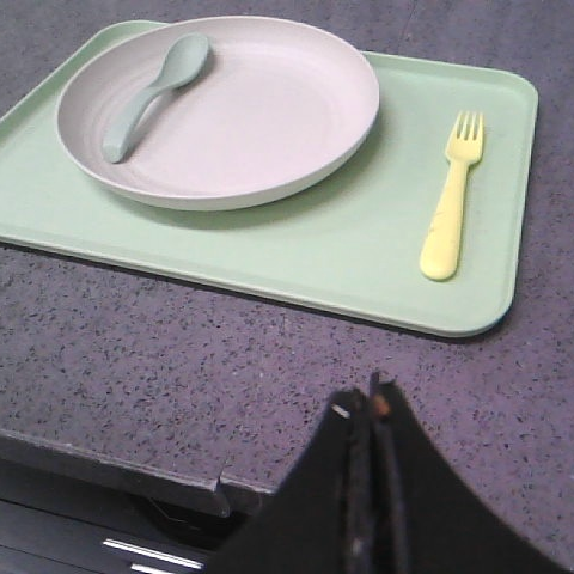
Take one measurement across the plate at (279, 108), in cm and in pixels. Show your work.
Actual size ~ 22.0 cm
Edges: (56, 113), (376, 113)
Apparent size = 376 - 56 = 320 px
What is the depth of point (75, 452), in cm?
27.9
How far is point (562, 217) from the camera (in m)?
0.383
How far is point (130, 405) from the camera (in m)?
0.296
